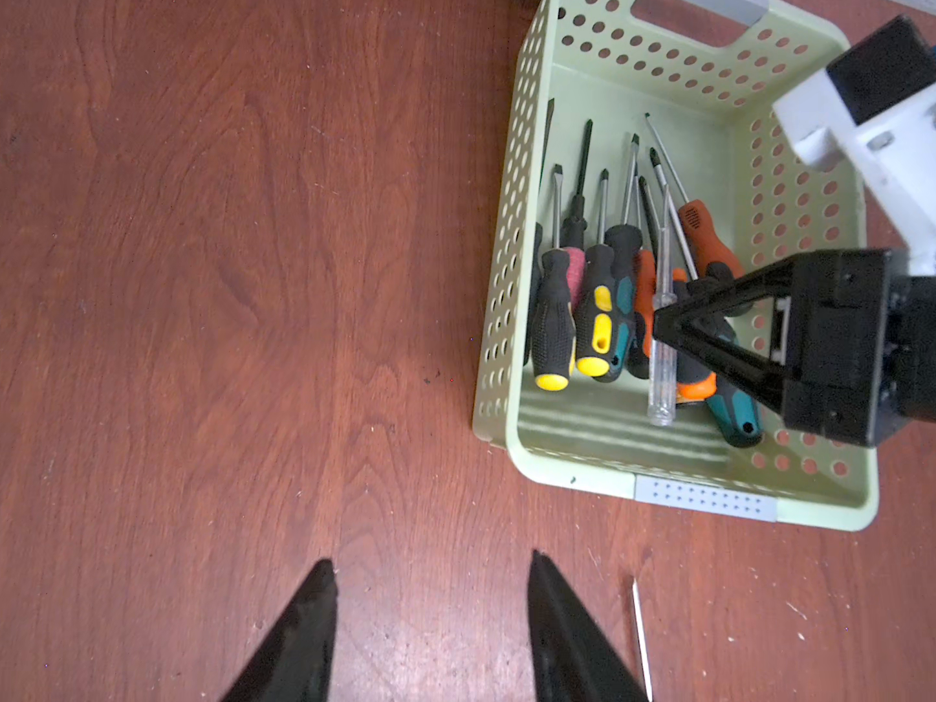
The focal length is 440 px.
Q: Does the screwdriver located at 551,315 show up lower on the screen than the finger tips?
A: nope
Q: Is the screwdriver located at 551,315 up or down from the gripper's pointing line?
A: down
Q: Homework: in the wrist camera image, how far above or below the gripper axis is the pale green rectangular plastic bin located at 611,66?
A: up: 3.9 inches
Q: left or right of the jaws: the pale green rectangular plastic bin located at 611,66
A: right
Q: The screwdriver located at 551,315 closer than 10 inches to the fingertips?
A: yep
